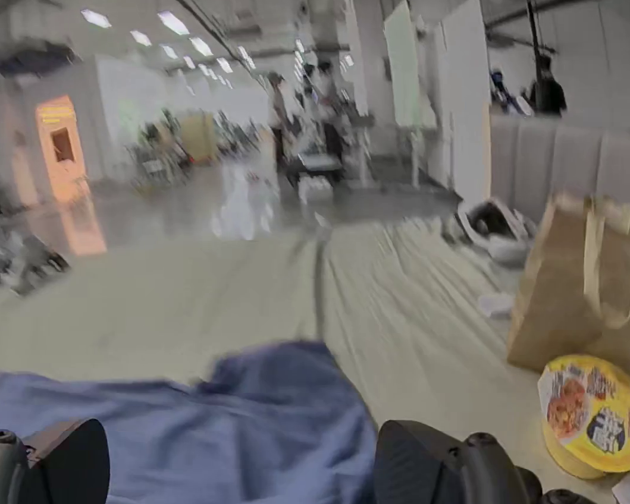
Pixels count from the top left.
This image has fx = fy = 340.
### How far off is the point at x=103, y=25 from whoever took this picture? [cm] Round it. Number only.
528

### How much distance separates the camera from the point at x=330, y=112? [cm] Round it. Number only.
395

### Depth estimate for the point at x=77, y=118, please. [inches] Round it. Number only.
223

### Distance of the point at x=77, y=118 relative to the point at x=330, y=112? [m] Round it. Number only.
5.59

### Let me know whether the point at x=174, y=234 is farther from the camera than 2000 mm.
Yes.

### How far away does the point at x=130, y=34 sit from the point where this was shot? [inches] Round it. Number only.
221

